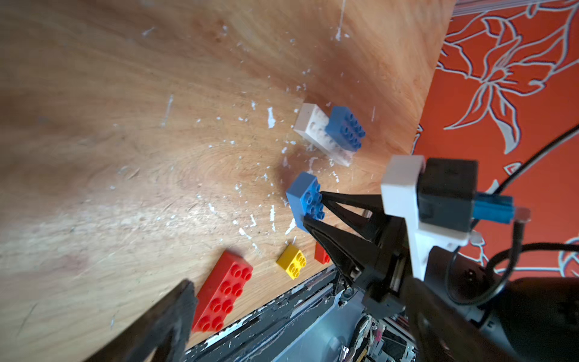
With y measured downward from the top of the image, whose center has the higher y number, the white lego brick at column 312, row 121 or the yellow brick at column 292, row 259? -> the yellow brick
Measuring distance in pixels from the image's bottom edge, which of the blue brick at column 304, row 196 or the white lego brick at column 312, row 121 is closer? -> the blue brick
